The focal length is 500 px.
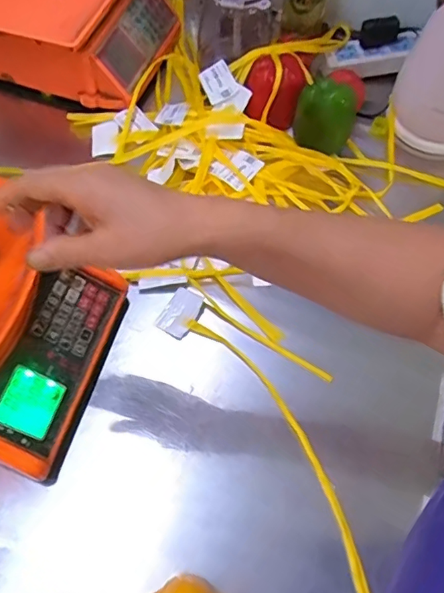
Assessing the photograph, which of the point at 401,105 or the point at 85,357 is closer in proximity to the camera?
the point at 85,357

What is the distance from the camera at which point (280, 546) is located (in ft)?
2.551

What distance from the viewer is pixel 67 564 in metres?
0.703

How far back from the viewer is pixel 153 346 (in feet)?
2.602

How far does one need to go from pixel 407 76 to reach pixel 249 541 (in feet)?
2.438

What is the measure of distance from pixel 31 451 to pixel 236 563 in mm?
463

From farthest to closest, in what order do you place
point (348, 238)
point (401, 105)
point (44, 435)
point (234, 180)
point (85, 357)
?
point (401, 105) > point (234, 180) > point (85, 357) > point (44, 435) > point (348, 238)

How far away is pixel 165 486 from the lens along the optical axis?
79.0 cm

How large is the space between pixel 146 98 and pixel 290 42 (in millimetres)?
240

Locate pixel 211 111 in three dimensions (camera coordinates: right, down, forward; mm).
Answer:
(-16, -267, 739)

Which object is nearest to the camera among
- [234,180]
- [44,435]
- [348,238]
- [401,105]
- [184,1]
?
[348,238]

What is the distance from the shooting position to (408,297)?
0.365m

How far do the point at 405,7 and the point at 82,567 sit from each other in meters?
1.052

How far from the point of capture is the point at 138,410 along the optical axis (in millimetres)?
790

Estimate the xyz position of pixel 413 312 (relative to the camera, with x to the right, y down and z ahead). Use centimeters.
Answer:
(14.3, 1.3, 37.4)

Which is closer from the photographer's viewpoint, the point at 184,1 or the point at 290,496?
the point at 290,496

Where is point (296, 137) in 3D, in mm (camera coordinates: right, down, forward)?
(109, -234, 752)

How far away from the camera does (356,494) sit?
2.396 ft

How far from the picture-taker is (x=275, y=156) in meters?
0.734

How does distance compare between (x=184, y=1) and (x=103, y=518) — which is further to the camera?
(x=184, y=1)

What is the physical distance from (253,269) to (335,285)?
0.060m

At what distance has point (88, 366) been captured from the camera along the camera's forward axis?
53.5cm

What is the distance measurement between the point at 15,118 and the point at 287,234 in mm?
699
